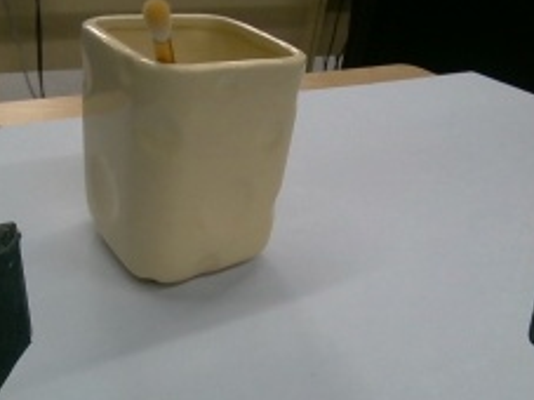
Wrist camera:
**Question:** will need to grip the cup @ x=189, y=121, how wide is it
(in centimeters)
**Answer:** 9.8 centimeters

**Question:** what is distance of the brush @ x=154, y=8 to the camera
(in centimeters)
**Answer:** 17.2 centimeters

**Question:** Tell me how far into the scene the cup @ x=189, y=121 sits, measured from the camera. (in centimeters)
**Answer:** 20.1 centimeters

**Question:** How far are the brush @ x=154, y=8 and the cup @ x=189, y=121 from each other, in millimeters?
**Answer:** 44 millimeters

